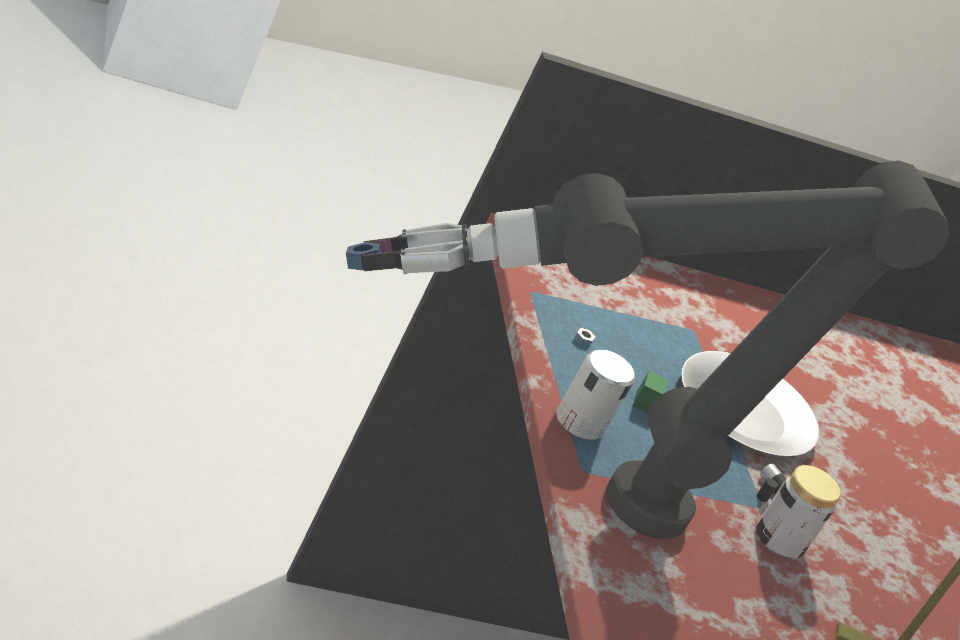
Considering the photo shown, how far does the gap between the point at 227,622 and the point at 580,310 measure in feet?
3.22

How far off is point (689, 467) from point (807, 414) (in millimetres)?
485

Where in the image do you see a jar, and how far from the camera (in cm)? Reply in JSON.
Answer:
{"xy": [798, 512], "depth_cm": 266.1}

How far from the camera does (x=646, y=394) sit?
283.5cm

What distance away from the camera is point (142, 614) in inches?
136.31

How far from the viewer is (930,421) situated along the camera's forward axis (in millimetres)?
3160

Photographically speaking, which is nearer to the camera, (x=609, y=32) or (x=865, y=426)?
(x=865, y=426)

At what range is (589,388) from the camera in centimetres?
268.9

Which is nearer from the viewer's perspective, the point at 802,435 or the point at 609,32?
the point at 802,435

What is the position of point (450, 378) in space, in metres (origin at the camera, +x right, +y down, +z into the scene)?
(-0.051, 0.101, 3.413)

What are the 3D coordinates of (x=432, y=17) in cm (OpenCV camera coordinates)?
(-13.0, -82.6, 537.1)

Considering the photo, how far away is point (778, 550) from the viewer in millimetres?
2697

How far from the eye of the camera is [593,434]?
2729 mm

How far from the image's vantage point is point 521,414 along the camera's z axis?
3484 mm

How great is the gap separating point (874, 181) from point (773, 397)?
670 millimetres

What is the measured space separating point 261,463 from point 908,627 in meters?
1.66

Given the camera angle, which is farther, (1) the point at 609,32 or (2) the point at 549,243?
(1) the point at 609,32

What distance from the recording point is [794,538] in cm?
268.2
